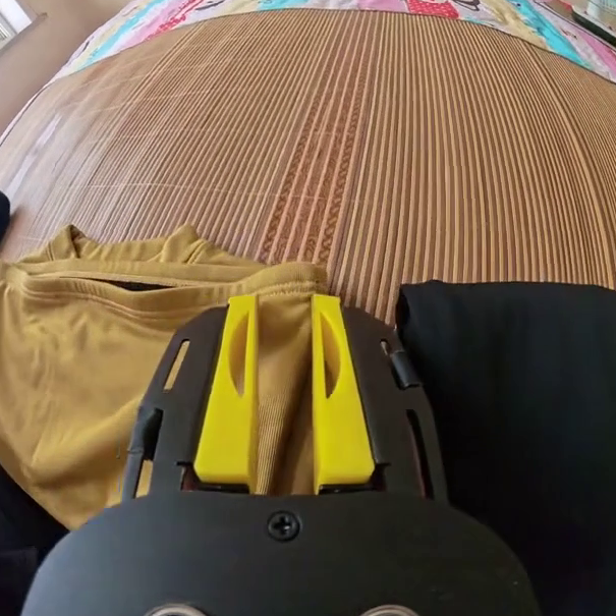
Q1. Depth order question: does the mat at pixel <365, 123> come after the point at <112, 323> going away from the camera? Write 1 for yes and 0 for no.
A1. 1

Q2. How far is the point at <330, 99> from where the picture was taken? Roughly is fine.
A2. approximately 13in

Q3. Camera-to-point at <269, 211> range? Roughly is fine.
A3. approximately 11in

Q4. How much distance lies between the mat at pixel <365, 123> and the point at <330, 99>, point to point? Roughly is fine.
A4. approximately 3in

Q5. Along the viewing direction, how far away is the point at <493, 222>? Roughly is fine.
A5. approximately 10in

Q6. Tell me the distance from the camera to the point at <505, 421>. Roughly is fine.
A6. approximately 5in

Q7. How far is the point at <232, 190> from me, looking through this camera? Roughly is fine.
A7. approximately 12in

